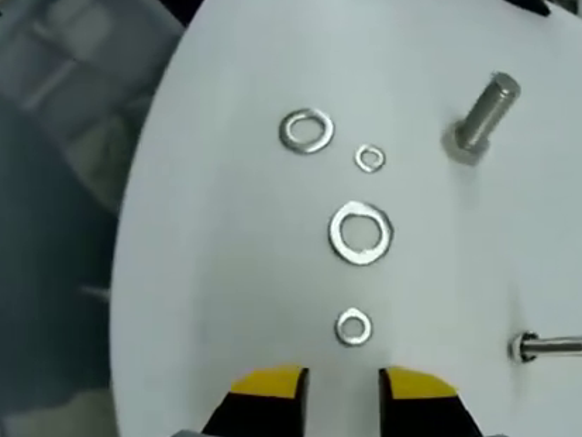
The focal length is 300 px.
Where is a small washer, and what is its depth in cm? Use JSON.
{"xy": [307, 113], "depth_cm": 18.6}
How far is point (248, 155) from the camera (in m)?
0.176
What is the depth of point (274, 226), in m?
0.162
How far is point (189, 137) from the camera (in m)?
0.180
